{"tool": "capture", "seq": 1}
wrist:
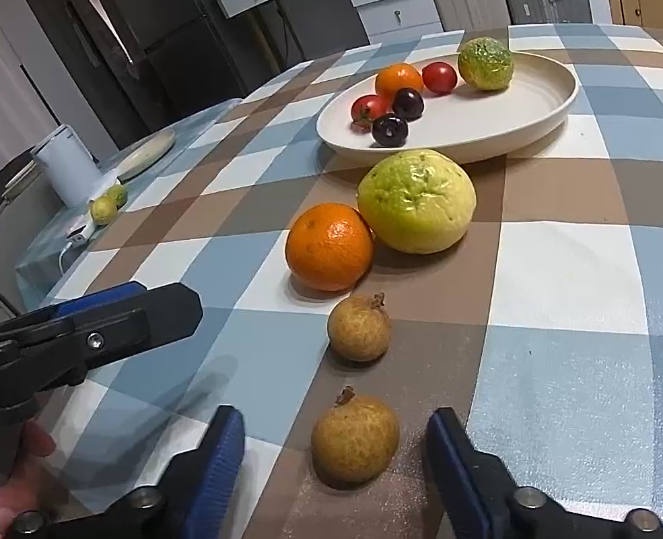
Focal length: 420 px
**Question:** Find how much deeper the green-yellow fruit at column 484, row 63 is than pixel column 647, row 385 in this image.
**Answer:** Around 17.1cm, I think.

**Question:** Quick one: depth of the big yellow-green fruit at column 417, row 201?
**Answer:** I'd say 16.6cm.

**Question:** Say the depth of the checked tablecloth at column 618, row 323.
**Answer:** Looks like 12.9cm.

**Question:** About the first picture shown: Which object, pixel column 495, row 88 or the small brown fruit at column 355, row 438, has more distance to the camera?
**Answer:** Pixel column 495, row 88 is deeper.

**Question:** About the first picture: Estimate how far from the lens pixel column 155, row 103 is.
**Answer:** Depth: 236.6cm.

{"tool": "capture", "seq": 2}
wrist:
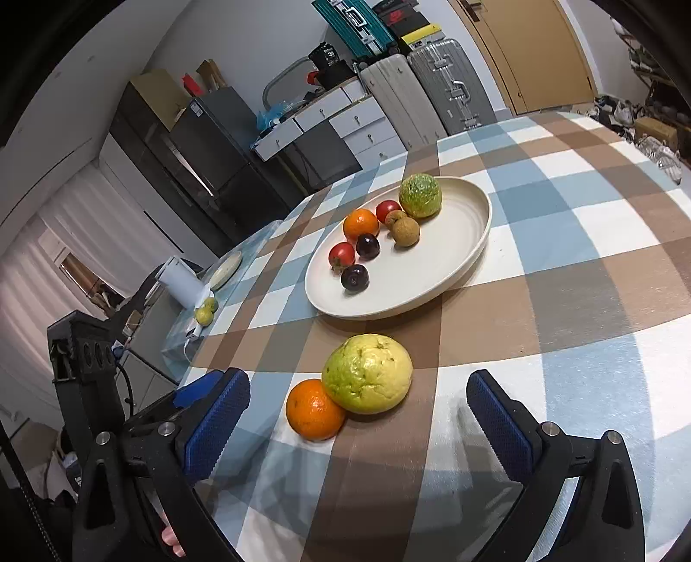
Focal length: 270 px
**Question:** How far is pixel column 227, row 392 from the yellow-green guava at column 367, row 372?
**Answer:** Around 7.3cm, point to point.

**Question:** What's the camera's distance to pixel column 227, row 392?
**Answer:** Close to 8.9cm.

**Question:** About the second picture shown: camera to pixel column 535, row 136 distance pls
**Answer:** 27.5cm or so.

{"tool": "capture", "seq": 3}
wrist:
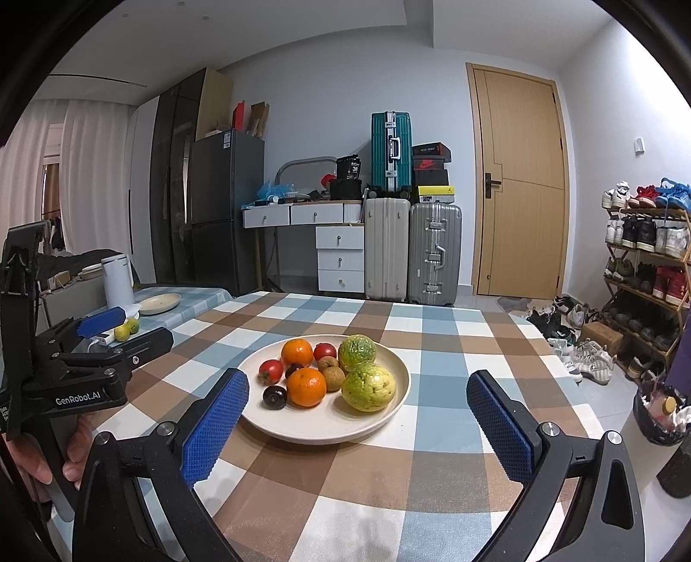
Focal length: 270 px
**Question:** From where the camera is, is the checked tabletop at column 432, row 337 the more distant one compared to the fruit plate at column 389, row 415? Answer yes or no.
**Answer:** yes

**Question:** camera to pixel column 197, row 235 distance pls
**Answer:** About 203.3cm from the camera.

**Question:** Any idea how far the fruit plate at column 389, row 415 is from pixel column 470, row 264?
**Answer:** I'd say 215.4cm.

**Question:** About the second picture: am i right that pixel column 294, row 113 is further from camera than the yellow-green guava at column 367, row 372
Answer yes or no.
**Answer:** yes

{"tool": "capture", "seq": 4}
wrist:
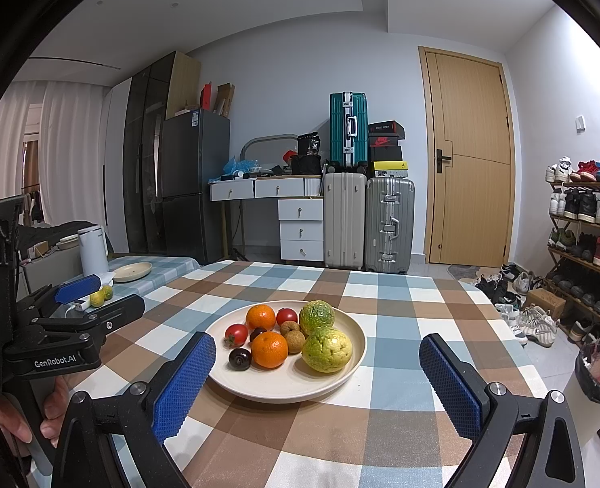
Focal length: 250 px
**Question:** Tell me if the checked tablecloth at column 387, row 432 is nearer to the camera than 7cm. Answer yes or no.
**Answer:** no

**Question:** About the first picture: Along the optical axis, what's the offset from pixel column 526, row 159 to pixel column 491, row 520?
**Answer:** About -15.7cm.

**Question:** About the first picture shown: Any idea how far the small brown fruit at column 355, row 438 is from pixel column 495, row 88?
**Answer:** Looks like 29.3cm.

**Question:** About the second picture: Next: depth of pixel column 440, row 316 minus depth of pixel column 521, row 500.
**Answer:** It's 14.4cm deeper.

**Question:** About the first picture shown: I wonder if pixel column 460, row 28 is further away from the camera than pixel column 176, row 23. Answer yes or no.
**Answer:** no

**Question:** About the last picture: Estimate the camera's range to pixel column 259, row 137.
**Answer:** I'd say 227.4cm.

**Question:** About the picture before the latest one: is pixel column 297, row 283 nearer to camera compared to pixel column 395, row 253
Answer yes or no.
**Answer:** no

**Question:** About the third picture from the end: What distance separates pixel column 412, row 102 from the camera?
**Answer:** The depth is 125.3cm.

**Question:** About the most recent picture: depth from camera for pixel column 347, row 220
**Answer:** It's roughly 174.6cm from the lens.

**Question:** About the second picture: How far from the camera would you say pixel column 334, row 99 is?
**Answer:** Its depth is about 134.3cm.

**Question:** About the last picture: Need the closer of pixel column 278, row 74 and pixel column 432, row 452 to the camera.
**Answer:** Pixel column 432, row 452 is the nearer one.

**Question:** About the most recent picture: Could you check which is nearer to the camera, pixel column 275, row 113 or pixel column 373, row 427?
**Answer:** Pixel column 373, row 427 is in front.

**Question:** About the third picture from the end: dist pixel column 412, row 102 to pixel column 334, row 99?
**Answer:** ~50.0cm

